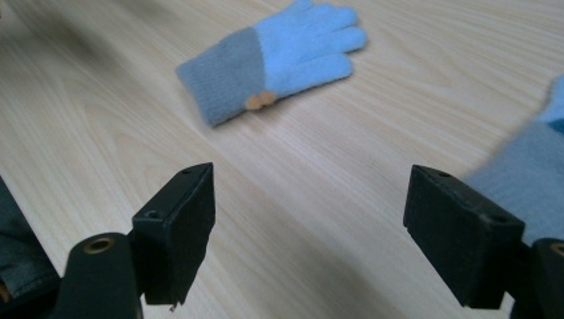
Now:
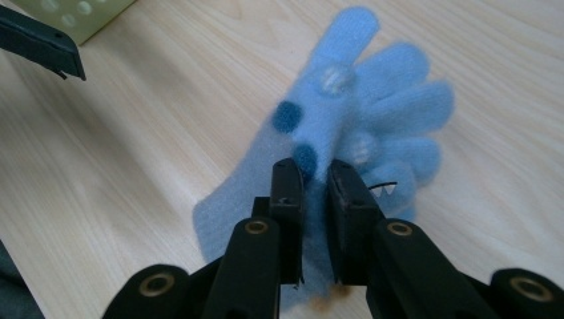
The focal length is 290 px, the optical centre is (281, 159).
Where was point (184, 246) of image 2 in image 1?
[152, 113]
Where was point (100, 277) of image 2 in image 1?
[67, 144]
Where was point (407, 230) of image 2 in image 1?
on the gripper
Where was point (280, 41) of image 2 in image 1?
out of view
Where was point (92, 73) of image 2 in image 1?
[84, 9]
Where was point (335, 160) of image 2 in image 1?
out of view
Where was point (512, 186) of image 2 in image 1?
[428, 52]
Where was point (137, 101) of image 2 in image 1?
[122, 23]
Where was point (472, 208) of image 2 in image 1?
[399, 67]
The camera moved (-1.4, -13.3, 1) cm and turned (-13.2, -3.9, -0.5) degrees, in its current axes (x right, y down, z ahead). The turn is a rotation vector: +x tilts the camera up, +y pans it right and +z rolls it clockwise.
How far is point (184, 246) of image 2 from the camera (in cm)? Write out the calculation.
Match in image 1: (152, 113)
Lens distortion: small
Corrected for the turn = (152, 113) rotated by (13.2, 3.9, 0.5) degrees = (168, 42)
Parallax in y = 42 − 246 = -204 px
Pixels from centre = 42 − 159 = -117 px
Depth = (focal length × move down − pixels from centre × move ahead) / parallax = (290 × (-13.3) − (-117) × 1) / (-204) = (-3857 − (-117)) / (-204) = -3740 / (-204) = 18.3 cm
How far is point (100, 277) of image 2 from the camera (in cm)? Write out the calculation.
Match in image 1: (67, 144)
Lens distortion: small
Corrected for the turn = (67, 144) rotated by (13.2, 3.9, 0.5) degrees = (89, 76)
Parallax in y = 76 − 277 = -201 px
Pixels from centre = 76 − 159 = -83 px
Depth = (focal length × move down − pixels from centre × move ahead) / parallax = (290 × (-13.3) − (-83) × 1) / (-201) = (-3857 − (-83)) / (-201) = -3774 / (-201) = 18.8 cm
